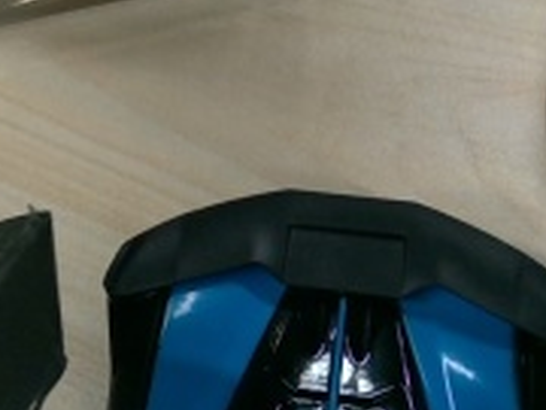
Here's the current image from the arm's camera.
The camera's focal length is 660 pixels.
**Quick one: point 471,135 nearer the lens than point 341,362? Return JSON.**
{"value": false}

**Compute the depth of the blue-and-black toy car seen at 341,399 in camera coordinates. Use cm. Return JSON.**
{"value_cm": 7.7}

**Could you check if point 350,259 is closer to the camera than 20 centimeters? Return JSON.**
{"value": true}

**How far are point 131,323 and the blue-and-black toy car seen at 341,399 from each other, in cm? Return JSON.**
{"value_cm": 2.9}

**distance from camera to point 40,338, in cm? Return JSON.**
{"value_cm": 9.0}

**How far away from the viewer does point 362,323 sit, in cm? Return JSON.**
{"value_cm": 8.2}

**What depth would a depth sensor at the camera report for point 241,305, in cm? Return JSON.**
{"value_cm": 8.3}

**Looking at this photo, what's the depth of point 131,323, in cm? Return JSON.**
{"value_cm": 8.6}

